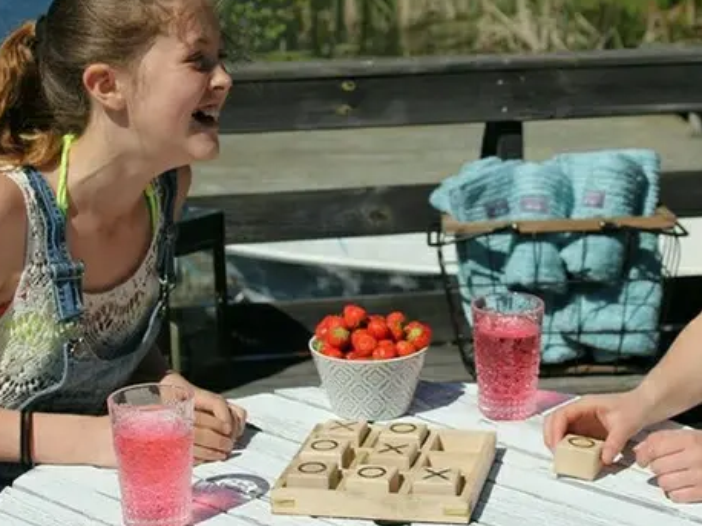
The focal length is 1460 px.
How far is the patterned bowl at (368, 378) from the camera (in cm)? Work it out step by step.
Edge pixels: (308, 346), (425, 356)
True size ~ 17.3 cm
Apparent size = sqrt((425 - 308)**2 + (356 - 346)**2) = 117 px
Depth = focal length * true size / apparent size = 1460 * 17.3 / 117 = 215.9 cm
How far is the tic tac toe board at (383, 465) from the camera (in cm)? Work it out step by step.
Edge pixels: (287, 464), (486, 481)
True size ~ 25.4 cm
Apparent size = sqrt((486 - 287)**2 + (481 - 464)**2) = 200 px
Depth = focal length * true size / apparent size = 1460 * 25.4 / 200 = 185.4 cm
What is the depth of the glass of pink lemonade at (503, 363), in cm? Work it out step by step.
Edge pixels: (507, 291), (507, 420)
True size ~ 19.3 cm
Apparent size = 420 - 291 = 129 px
Depth = focal length * true size / apparent size = 1460 * 19.3 / 129 = 218.4 cm
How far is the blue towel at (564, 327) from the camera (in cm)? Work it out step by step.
Edge pixels: (557, 299), (562, 364)
True size ~ 16.3 cm
Apparent size = sqrt((562 - 557)**2 + (364 - 299)**2) = 65 px
Depth = focal length * true size / apparent size = 1460 * 16.3 / 65 = 366.1 cm
